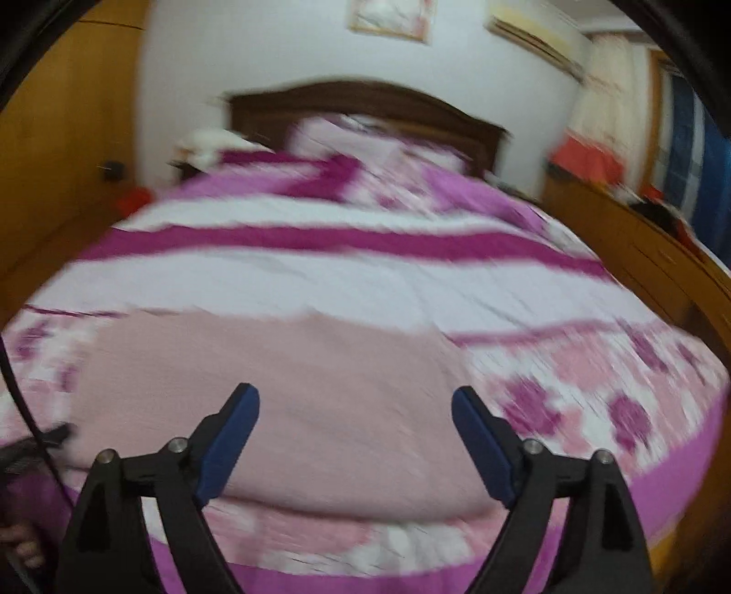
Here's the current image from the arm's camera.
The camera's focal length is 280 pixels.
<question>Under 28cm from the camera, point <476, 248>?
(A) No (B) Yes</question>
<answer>A</answer>
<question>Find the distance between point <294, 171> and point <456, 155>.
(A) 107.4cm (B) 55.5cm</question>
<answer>A</answer>
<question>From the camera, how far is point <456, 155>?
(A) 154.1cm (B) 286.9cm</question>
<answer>A</answer>
